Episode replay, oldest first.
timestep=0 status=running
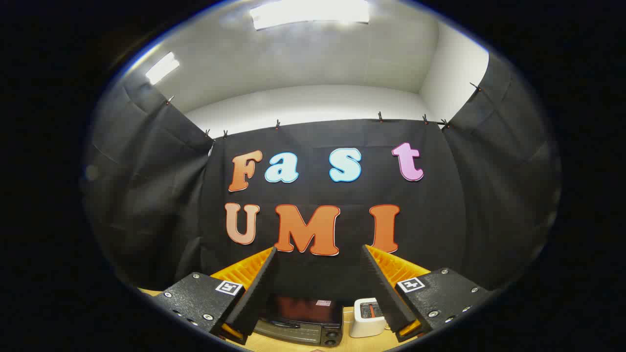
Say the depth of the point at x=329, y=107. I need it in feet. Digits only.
6.6
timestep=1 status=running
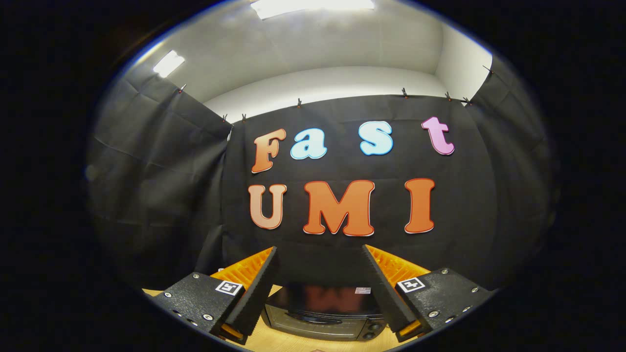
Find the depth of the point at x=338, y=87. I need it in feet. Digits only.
5.9
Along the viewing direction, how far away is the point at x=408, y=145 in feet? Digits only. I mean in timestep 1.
2.3
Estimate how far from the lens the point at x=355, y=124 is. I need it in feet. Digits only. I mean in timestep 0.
3.2
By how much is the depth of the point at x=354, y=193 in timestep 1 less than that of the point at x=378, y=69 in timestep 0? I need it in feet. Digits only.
3.5
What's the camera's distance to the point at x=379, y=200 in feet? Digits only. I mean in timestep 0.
2.5
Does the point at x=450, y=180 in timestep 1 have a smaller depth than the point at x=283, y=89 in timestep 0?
Yes.
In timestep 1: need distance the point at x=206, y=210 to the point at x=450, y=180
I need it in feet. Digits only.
4.6
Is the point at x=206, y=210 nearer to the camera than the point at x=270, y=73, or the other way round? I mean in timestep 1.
point at x=206, y=210
